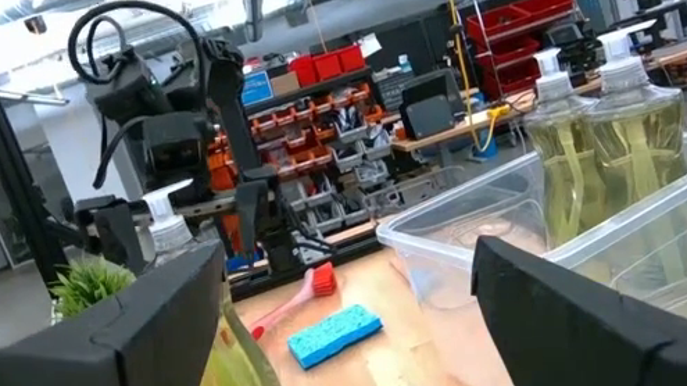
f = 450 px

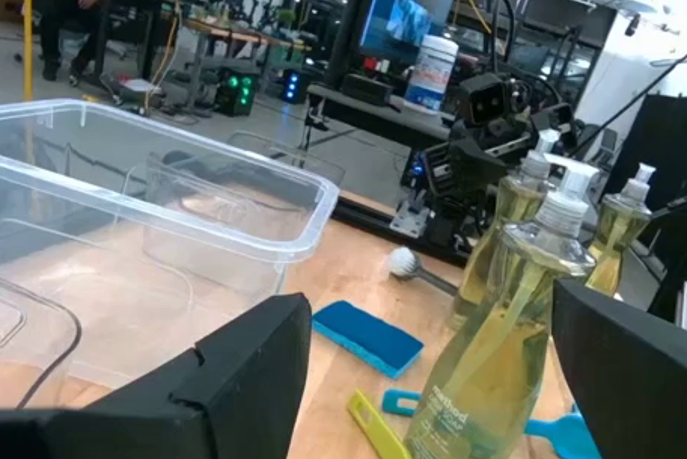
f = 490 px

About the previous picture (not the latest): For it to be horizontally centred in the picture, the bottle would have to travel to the left.
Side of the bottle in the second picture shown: right.
